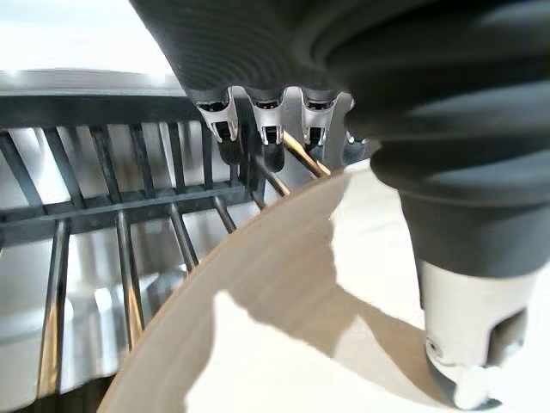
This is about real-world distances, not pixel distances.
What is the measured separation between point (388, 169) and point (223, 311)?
0.183 feet

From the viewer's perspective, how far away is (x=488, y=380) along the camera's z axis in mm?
62

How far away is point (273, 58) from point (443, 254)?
55mm

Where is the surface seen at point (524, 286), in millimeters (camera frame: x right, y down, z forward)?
(46, 12, 51)

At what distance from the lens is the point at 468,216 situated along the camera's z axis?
0.047 metres

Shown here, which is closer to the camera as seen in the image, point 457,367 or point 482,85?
point 482,85

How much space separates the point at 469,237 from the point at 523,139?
17 mm

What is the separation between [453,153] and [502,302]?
0.032m

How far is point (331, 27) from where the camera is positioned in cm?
4.4

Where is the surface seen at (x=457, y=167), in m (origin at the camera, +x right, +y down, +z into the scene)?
(0.027, -0.009, 0.042)

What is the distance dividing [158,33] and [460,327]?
0.093 metres

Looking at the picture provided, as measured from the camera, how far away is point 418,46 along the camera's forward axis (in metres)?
0.037

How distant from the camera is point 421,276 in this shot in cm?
6.1

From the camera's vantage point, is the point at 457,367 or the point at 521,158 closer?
the point at 521,158

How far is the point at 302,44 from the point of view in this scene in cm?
5.1

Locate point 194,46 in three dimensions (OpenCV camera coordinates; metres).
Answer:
(-0.020, -0.041, 0.062)

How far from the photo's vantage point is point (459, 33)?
0.034 m

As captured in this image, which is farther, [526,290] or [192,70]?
[192,70]

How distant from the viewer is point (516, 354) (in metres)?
0.063

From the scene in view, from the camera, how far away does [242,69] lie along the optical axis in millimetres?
67

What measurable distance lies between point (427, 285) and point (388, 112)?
0.129 ft
